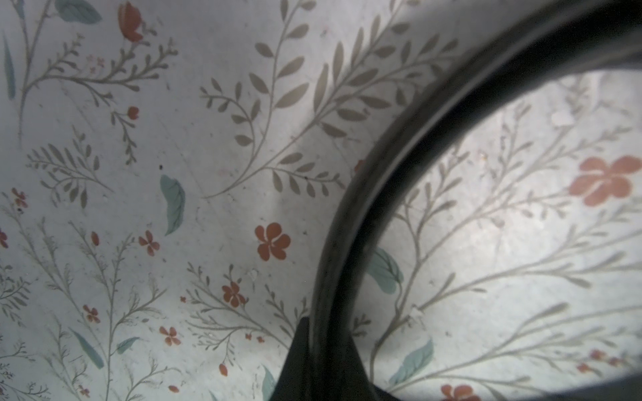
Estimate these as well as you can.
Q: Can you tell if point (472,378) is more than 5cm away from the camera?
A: Yes.
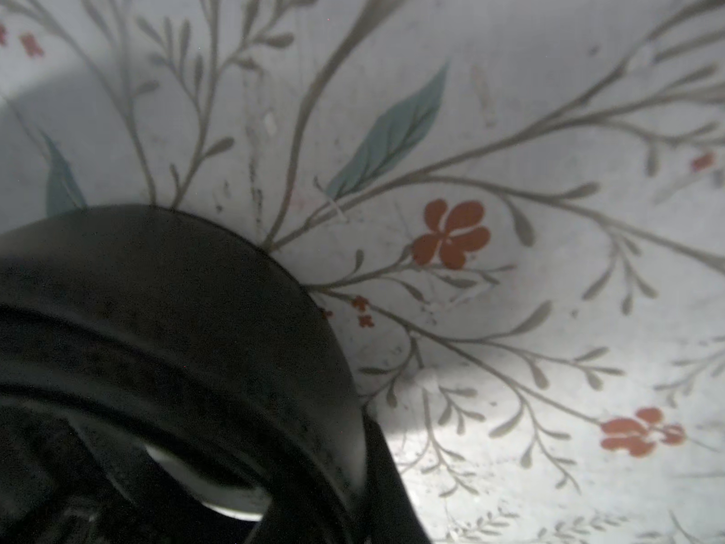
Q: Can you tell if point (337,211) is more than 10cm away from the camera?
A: No.
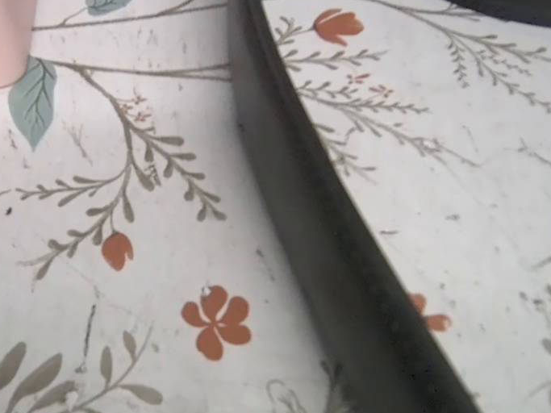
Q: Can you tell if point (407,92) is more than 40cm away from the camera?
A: No.
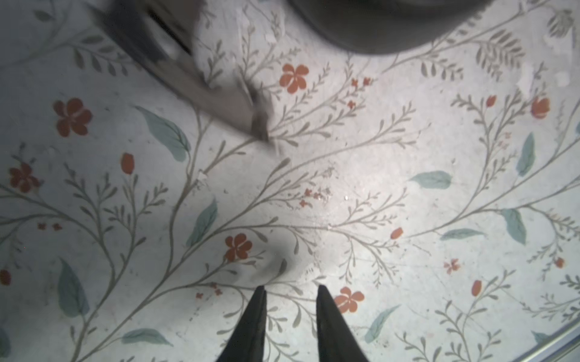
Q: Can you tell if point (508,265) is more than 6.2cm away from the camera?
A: Yes.
